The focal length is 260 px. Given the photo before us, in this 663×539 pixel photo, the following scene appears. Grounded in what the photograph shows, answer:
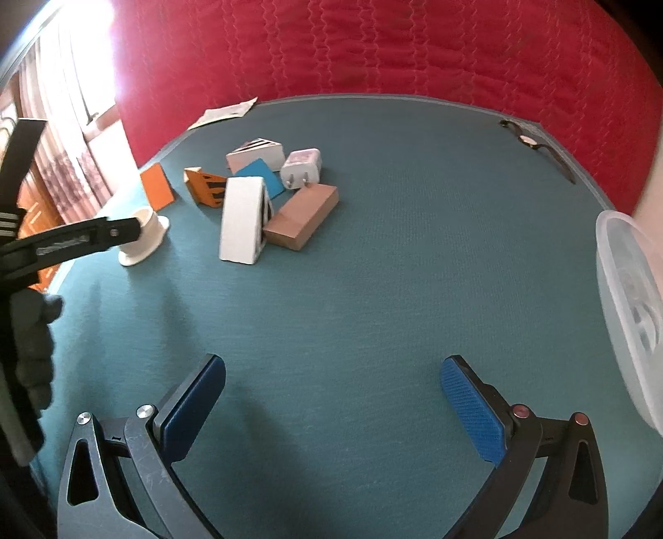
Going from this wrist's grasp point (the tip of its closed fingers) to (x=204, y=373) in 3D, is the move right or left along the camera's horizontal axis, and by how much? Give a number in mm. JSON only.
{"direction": "left", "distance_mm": 52}

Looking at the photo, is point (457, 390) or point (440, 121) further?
point (440, 121)

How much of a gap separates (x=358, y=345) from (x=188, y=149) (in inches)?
16.56

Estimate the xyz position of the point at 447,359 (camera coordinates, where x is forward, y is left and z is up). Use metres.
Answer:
(0.100, -0.050, -0.034)

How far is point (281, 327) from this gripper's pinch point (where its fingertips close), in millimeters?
31

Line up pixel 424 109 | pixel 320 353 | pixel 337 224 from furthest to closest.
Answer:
pixel 424 109 > pixel 337 224 > pixel 320 353

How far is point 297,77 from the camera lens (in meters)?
0.42

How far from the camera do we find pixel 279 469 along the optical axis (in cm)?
9.0

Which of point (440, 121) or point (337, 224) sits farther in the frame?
point (440, 121)

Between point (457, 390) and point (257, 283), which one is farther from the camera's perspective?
point (257, 283)

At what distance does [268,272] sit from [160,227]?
0.447 ft

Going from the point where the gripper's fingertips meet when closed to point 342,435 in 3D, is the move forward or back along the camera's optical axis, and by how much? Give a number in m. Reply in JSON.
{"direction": "back", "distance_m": 0.030}

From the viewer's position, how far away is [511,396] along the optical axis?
96 millimetres

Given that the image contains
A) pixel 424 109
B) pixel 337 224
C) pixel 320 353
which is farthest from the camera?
pixel 424 109

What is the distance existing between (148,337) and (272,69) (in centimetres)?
57.0

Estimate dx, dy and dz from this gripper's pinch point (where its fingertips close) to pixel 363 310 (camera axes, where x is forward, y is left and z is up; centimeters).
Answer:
(0.7, -1.5, 2.1)

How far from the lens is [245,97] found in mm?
466

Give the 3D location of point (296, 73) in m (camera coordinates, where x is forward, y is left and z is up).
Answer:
(0.411, 0.078, 0.443)

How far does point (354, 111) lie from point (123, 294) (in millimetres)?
390

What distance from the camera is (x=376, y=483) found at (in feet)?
0.27

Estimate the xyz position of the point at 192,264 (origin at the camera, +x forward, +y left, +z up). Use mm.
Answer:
(172, 106, 12)

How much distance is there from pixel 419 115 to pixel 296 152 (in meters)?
0.24

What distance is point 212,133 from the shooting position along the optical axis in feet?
1.21

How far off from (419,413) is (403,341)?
38mm

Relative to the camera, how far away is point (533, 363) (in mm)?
103

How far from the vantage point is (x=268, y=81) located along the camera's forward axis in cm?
43.2

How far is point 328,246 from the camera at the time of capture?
16.7 centimetres
